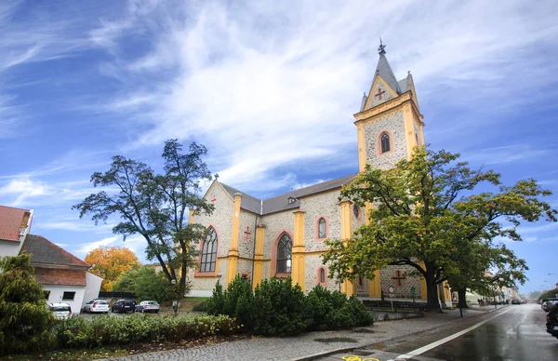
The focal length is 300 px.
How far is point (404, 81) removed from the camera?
31.1 meters

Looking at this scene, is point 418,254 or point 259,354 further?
point 418,254

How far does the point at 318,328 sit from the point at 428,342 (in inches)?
165

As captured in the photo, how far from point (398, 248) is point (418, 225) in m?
2.12

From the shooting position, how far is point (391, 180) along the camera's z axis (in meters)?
21.1

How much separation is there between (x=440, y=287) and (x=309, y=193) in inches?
601

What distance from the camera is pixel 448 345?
9.91 metres

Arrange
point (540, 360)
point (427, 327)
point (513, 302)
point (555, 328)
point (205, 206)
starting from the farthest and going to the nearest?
point (513, 302), point (205, 206), point (427, 327), point (555, 328), point (540, 360)

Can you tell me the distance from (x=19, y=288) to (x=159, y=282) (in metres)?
24.6

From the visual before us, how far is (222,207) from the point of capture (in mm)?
34344

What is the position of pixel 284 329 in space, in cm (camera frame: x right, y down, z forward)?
(18, 537, 1076)

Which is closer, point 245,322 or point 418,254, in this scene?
point 245,322

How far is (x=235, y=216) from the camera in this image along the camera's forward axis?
32219 millimetres

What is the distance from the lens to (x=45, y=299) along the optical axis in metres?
7.63

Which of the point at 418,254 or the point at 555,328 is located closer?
the point at 555,328

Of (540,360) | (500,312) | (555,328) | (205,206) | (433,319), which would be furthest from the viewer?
(500,312)

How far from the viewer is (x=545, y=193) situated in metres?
18.1

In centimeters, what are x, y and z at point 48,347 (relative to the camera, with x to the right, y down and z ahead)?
(-550, 399, 715)

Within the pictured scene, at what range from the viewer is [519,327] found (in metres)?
15.6

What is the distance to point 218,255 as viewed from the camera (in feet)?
107

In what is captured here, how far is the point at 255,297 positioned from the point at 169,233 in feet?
58.9

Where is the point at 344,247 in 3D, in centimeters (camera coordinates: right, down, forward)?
(453, 466, 2067)

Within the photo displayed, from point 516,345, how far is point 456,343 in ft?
5.82
